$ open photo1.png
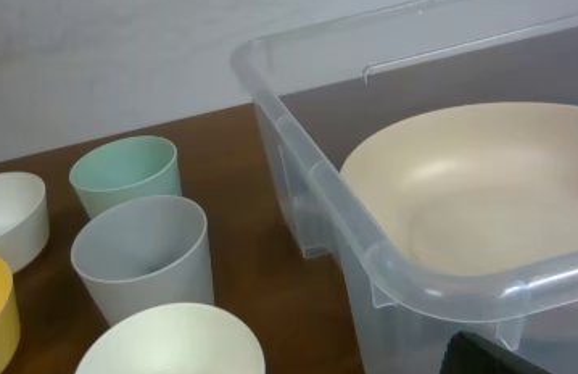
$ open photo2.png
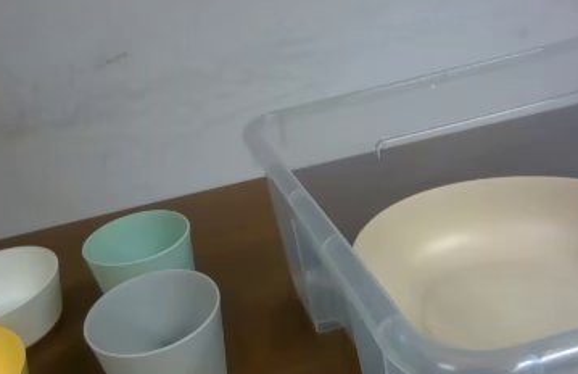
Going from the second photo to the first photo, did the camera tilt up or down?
down

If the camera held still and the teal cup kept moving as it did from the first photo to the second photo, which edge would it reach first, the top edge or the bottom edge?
the bottom edge

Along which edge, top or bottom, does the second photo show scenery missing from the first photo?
top

